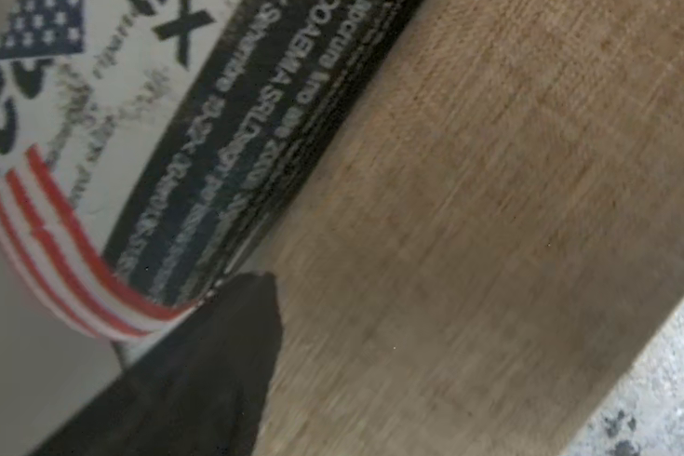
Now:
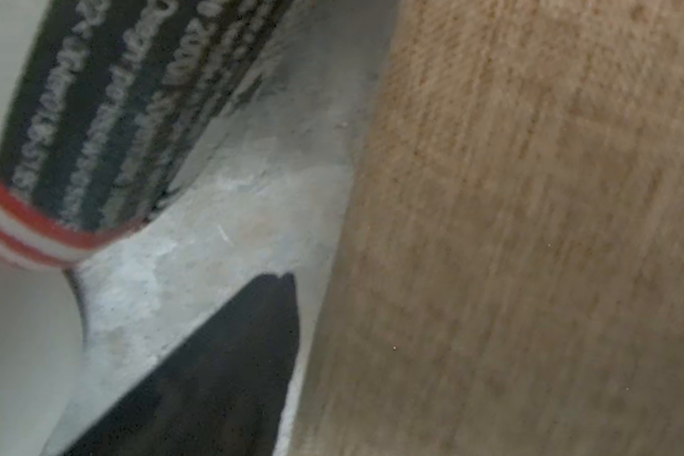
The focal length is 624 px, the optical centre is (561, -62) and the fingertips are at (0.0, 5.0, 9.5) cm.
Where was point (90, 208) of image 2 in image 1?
[172, 286]
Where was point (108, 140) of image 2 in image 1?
[196, 231]
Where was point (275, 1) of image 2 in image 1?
[325, 122]
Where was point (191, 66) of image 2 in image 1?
[263, 174]
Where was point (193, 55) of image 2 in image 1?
[266, 165]
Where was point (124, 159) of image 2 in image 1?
[205, 246]
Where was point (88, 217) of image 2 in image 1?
[170, 293]
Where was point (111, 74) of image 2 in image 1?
[205, 181]
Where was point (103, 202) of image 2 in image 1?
[183, 281]
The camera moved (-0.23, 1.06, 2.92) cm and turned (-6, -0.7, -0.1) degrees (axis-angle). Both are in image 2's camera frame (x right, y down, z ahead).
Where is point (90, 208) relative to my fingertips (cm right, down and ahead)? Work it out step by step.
Same point in image 1: (172, 286)
Lens distortion: small
Corrected for the turn = (172, 286) rotated by (6, 0.7, 0.1) degrees = (201, 202)
Disparity in x = 201 − 90 = 111 px
Pixels from centre = 201 − 561 = -360 px
Depth = (focal length × move right − pixels from centre × move ahead) / disparity = (624 × (-0.23) − (-360) × 2.92) / 111 = (-143.52 − (-1051.2)) / 111 = 907.68 / 111 = 8.2 cm
Right of the camera ≈ -6.1 cm
Down from the camera ≈ 3.3 cm
From the fingertips = (right, down, depth) − fingertips = (-6.1, 3.3, 8.2) − (0.0, 5.0, 9.5) = (-6.1, -1.7, -1.3) cm
Between the fingers? no
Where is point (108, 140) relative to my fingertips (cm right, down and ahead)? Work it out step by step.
Same point in image 1: (196, 231)
Lens distortion: small
Corrected for the turn = (196, 231) rotated by (6, 0.7, 0.1) degrees = (221, 152)
Disparity in x = 221 − 108 = 113 px
Pixels from centre = 221 − 561 = -340 px
Depth = (focal length × move right − pixels from centre × move ahead) / disparity = (624 × (-0.23) − (-340) × 2.92) / 113 = (-143.52 − (-992.8)) / 113 = 849.28 / 113 = 7.5 cm
Right of the camera ≈ -5.4 cm
Down from the camera ≈ 2.2 cm
From the fingertips = (right, down, depth) − fingertips = (-5.4, 2.2, 7.5) − (0.0, 5.0, 9.5) = (-5.4, -2.8, -2.0) cm
Between the fingers? no
